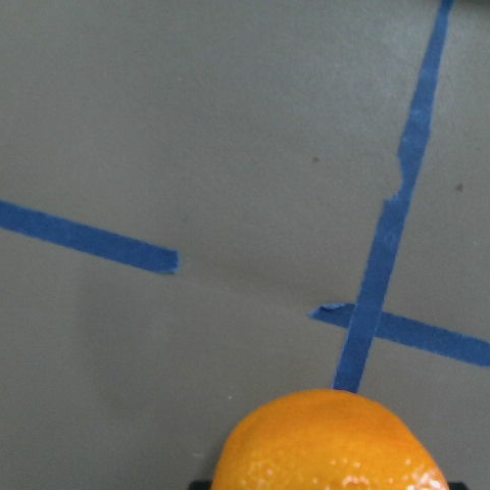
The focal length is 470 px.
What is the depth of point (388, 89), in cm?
17.9
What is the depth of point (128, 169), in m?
0.175
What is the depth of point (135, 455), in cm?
17.3
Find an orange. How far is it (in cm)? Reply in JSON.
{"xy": [317, 439], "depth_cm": 13.2}
